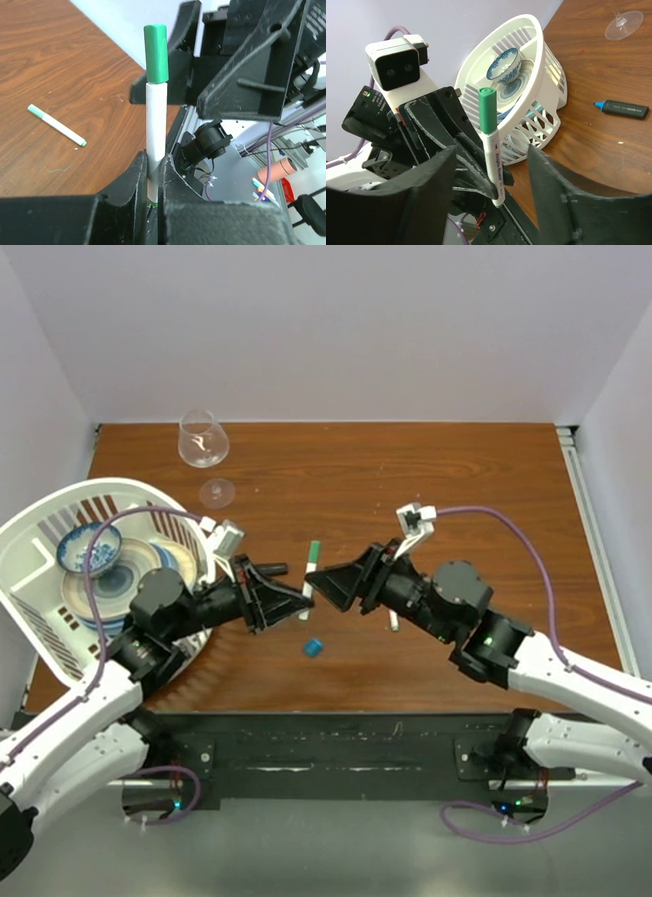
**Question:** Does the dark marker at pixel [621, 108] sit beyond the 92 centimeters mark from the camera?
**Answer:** no

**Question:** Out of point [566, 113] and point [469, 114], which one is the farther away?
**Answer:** point [469, 114]

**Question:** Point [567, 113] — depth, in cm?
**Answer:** roughly 47.4 centimeters

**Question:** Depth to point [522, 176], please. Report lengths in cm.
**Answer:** roughly 49.1 centimeters

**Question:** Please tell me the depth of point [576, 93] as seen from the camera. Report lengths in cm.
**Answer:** roughly 48.1 centimeters

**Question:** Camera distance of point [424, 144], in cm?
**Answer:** roughly 19.6 centimeters

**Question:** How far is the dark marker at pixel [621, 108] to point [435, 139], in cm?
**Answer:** roughly 34.5 centimeters

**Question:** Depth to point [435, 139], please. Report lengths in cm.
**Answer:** roughly 18.8 centimeters

